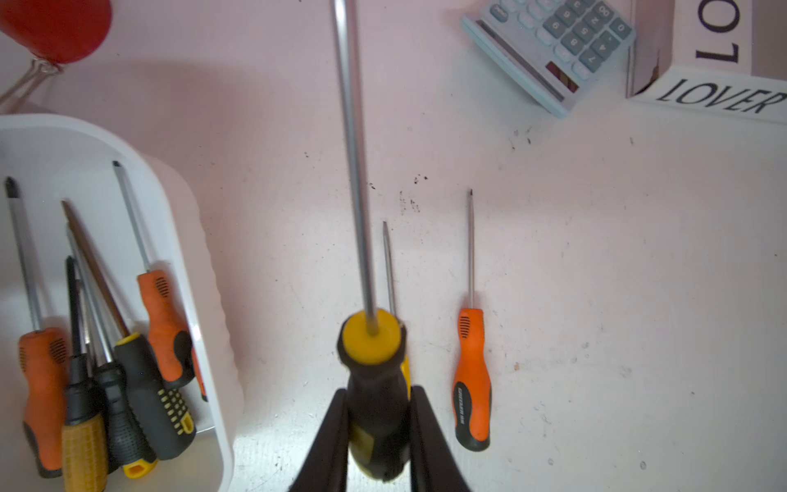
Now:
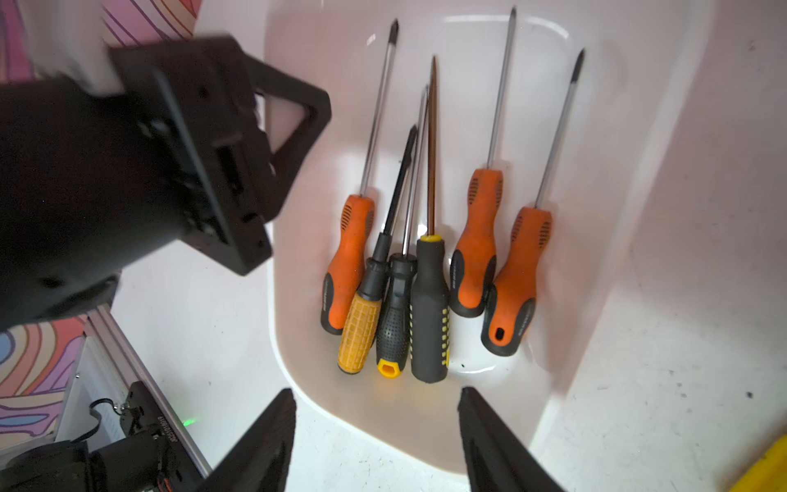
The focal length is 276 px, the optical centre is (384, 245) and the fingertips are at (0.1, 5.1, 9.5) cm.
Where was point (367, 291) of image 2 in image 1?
[75, 416]
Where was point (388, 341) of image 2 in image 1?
[124, 445]
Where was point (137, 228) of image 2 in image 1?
out of view
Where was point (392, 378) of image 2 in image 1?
[144, 475]
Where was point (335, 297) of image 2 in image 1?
[39, 441]
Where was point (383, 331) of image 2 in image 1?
[114, 439]
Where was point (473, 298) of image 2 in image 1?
[174, 370]
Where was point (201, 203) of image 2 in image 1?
out of view
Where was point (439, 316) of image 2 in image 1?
[157, 398]
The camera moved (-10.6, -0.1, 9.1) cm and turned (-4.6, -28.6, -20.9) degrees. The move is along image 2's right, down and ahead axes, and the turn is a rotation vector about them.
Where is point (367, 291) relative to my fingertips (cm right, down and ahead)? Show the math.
Match in image 1: (75, 416)
Lens distortion: small
With the camera's turn undone = (75, 416) rotated by (4.6, 28.6, 20.9) degrees = (267, 280)
Parallax in x = 267 - 367 = -100 px
Pixels from centre = 267 - 384 = -117 px
Depth = (focal length * move right - pixels from centre * move ahead) / parallax = (276 * (-10.6) - (-117) * 9.1) / (-100) = (-2925.6 - (-1064.7)) / (-100) = -1860.9 / (-100) = 18.6 cm
Right of the camera ≈ -1.1 cm
Down from the camera ≈ 2.9 cm
From the fingertips = (right, down, depth) - fingertips = (-1.1, 2.9, 18.6) - (0.1, 5.1, 9.5) = (-1.2, -2.2, 9.1) cm
Would closing now pinch that exact spot? no
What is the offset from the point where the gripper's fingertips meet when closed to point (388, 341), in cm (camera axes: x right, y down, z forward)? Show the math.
Match in image 1: (124, 445)
Lens distortion: small
With the camera's turn undone = (124, 445) rotated by (4.6, 28.6, 20.9) degrees = (283, 313)
Parallax in x = 283 - 388 = -105 px
Pixels from centre = 283 - 384 = -101 px
Depth = (focal length * move right - pixels from centre * move ahead) / parallax = (276 * (-10.6) - (-101) * 9.1) / (-105) = (-2925.6 - (-919.1)) / (-105) = -2006.5 / (-105) = 19.1 cm
Right of the camera ≈ 0.3 cm
Down from the camera ≈ 6.2 cm
From the fingertips = (right, down, depth) - fingertips = (0.3, 6.2, 19.1) - (0.1, 5.1, 9.5) = (0.2, 1.1, 9.6) cm
Would closing now pinch that exact spot? no
